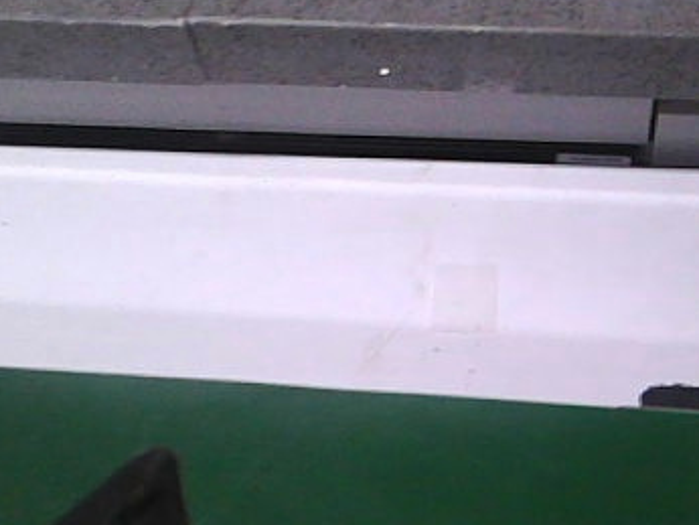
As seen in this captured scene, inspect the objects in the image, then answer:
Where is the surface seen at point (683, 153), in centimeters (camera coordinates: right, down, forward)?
(17.2, -5.6, 49.8)

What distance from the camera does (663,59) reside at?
1.414 ft

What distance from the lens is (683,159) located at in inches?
19.76

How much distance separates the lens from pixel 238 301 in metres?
0.482

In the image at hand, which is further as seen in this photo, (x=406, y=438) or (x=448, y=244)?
(x=448, y=244)

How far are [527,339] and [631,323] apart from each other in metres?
0.048

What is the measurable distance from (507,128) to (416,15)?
0.285 ft

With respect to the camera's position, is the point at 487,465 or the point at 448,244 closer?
the point at 487,465

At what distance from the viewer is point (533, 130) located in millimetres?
503

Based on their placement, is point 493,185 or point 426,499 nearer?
point 426,499

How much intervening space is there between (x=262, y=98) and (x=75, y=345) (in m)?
0.148

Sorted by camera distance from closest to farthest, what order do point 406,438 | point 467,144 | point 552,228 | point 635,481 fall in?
point 635,481
point 406,438
point 552,228
point 467,144

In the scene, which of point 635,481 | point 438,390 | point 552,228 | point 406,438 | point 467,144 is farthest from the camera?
point 467,144

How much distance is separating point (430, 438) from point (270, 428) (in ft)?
0.187

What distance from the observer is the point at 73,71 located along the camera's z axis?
0.502 meters

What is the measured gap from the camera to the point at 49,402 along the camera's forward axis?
0.379 meters

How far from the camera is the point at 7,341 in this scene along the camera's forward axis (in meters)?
0.486

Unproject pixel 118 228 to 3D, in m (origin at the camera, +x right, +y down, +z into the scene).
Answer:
(-0.116, -0.018, 0.523)

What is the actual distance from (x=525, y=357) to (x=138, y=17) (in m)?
0.236

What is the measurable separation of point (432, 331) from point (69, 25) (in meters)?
0.219

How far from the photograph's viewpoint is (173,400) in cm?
37.1

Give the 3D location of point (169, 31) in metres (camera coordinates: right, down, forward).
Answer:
(-0.082, -0.106, 0.470)

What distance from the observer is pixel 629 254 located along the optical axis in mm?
467
